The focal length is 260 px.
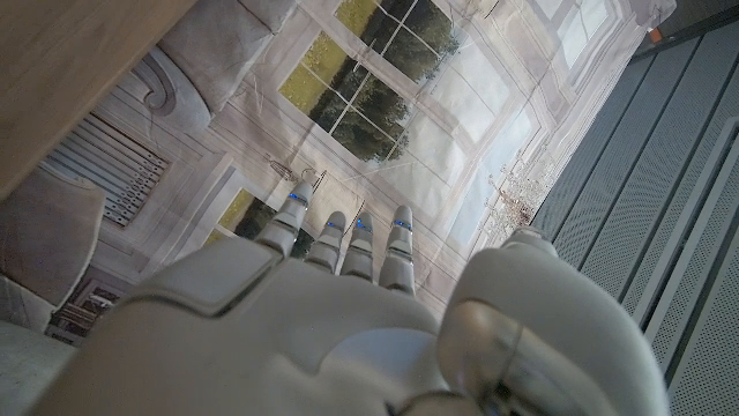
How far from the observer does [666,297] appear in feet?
3.21

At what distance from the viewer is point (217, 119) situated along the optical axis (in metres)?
0.50

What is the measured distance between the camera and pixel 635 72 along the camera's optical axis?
5.700 ft

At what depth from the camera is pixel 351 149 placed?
56.6cm

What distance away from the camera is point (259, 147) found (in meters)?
0.53

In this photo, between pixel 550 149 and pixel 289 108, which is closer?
pixel 289 108

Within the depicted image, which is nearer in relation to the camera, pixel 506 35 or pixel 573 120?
pixel 506 35

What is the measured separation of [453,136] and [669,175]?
1.38m

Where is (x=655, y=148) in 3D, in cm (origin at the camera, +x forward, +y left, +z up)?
(133.4, -146.0, 32.9)

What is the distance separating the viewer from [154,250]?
487mm

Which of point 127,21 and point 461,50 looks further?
point 461,50

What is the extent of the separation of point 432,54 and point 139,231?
2.191 feet

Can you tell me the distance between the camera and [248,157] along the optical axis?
52.7 cm

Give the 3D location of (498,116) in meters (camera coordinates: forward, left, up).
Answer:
(0.611, -0.295, 0.222)

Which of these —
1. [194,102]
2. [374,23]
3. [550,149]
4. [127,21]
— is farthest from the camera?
[550,149]

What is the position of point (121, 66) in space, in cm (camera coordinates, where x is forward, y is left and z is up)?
(42.0, 41.3, 22.8)

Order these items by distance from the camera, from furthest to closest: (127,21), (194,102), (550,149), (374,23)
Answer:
(550,149), (374,23), (194,102), (127,21)

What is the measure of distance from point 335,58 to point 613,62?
81.1cm

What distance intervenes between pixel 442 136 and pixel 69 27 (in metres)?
0.59

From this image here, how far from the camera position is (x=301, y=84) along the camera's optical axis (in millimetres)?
532

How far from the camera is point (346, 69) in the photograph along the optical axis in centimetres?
55.0

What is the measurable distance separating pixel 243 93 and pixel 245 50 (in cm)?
7.5

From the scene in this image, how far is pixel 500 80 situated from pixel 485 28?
4.30 inches
